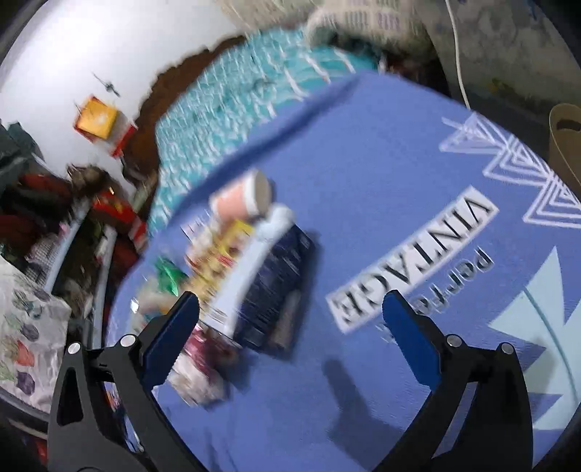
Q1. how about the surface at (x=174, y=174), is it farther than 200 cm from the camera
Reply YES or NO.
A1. NO

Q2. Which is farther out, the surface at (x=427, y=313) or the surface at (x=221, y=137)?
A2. surface at (x=221, y=137)

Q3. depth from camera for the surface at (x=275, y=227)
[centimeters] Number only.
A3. 20.7

